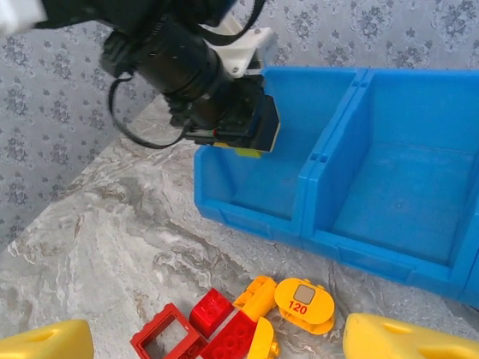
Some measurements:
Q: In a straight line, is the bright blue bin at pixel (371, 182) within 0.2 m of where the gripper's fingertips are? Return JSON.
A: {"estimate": false}
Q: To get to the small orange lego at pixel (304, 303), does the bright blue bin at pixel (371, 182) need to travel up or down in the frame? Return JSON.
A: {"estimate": "down"}
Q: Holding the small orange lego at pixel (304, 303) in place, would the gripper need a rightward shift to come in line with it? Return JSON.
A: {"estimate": true}
